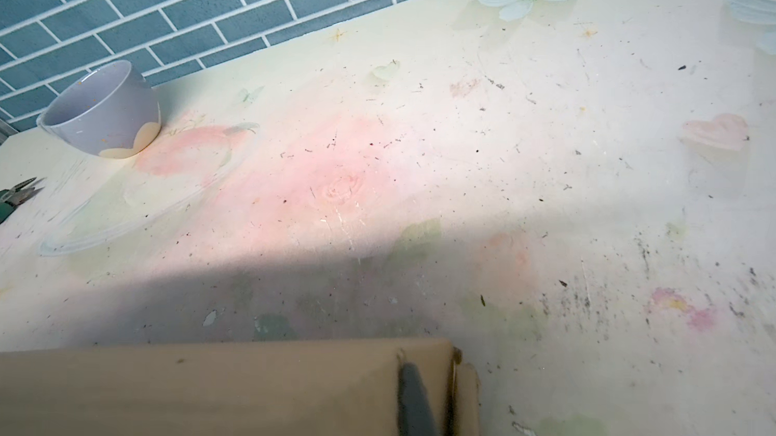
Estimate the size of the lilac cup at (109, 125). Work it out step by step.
Real size ~ 12.8 cm
Edges: (75, 82), (132, 155)
Size in pixels = sqrt((132 - 75)**2 + (155 - 82)**2) = 93 px
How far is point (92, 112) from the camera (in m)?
0.39
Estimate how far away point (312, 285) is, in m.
0.26
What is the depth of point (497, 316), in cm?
21.3
